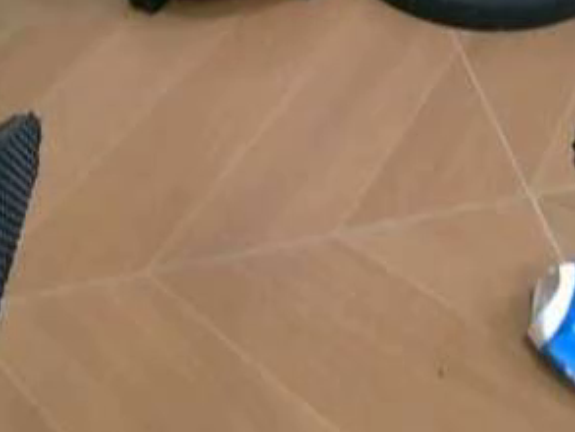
**Question:** i need the depth for the surface at <191, 77>
**Answer:** Roughly 79.2 centimetres

**Question:** Camera-to-surface at <350, 431> range?
**Answer:** Roughly 53.9 centimetres

**Question:** camera to the surface at <140, 57> distance pls
**Answer:** Roughly 82.3 centimetres

**Question:** Is the surface at <519, 387> more than 80 centimetres from where the picture was taken?
**Answer:** No

**Question:** How far into the scene is the surface at <405, 326>, counting from the camera?
**Answer:** Roughly 58.7 centimetres

**Question:** Let me check the distance from the surface at <350, 431> to the surface at <220, 107>.
**Answer:** Roughly 34.5 centimetres

**Question:** How far off is the surface at <220, 107> from whoever took this picture?
**Answer:** Roughly 76.1 centimetres

